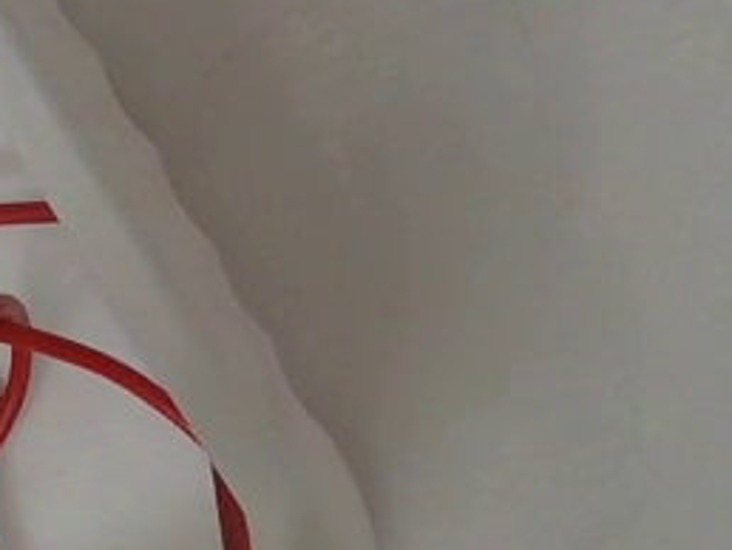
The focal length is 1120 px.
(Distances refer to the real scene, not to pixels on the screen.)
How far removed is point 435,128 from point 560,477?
2.10 inches

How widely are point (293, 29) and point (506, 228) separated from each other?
1.60 inches

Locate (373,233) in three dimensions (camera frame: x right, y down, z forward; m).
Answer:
(0.001, -0.006, 0.162)

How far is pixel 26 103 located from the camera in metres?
0.097

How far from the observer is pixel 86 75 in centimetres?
15.7

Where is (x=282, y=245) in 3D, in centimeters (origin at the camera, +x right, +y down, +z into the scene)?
(-1.2, -0.4, 16.3)

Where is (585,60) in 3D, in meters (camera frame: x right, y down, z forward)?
(0.029, -0.028, 0.156)

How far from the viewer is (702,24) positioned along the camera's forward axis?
154mm

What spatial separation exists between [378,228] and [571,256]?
2.7 centimetres

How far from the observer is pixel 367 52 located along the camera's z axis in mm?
158

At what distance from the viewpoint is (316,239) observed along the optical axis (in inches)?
6.39

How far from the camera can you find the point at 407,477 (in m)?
0.167

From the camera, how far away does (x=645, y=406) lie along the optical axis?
0.162 metres

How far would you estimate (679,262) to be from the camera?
159 mm

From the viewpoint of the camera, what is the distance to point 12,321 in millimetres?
164

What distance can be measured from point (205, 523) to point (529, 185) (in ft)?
0.227

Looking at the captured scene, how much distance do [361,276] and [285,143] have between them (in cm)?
2.2
